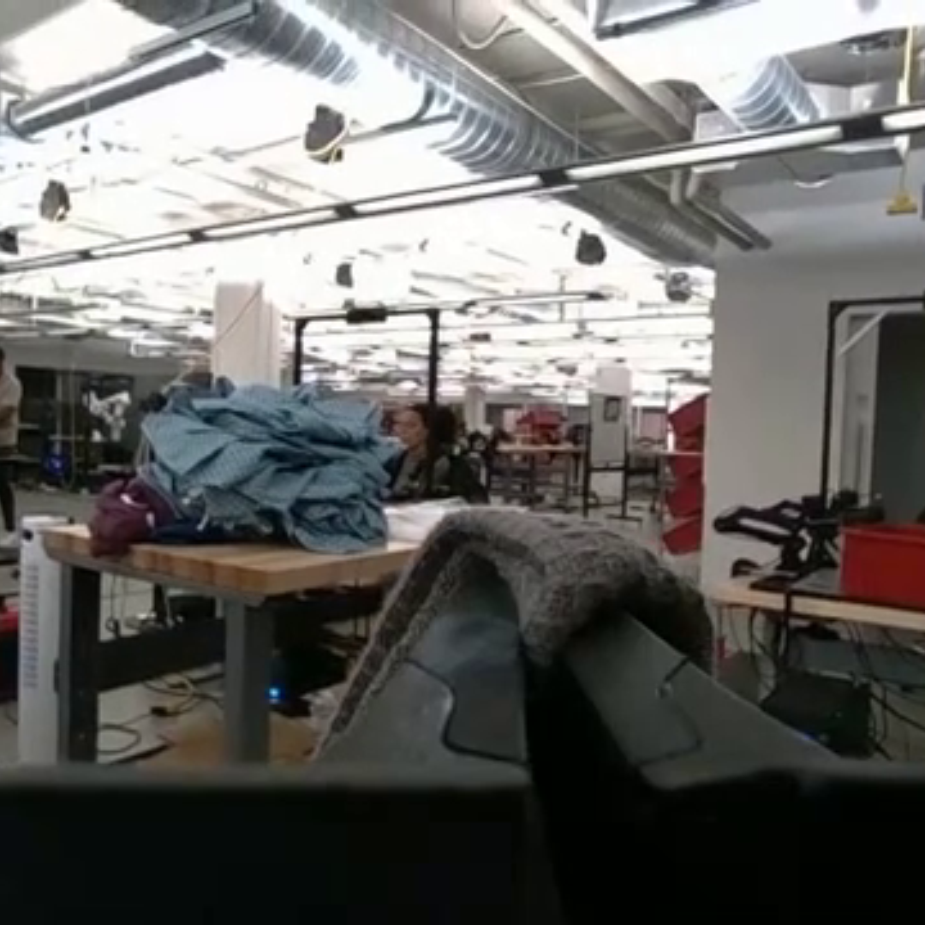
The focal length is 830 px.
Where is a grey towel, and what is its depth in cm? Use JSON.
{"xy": [574, 566], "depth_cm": 9.3}
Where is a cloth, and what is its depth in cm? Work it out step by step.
Position in the image: (271, 453)
Edges: (152, 450), (386, 477)
Span in the image = √((386 − 152)² + (477 − 450)²) = 236 px
Physical span ≈ 52.8 cm
Depth = focal length × physical span ÷ span in the image = 830 × 52.8 ÷ 236 = 185.7 cm
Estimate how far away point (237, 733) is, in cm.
157.8
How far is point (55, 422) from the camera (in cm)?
570.5
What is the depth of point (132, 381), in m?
5.78
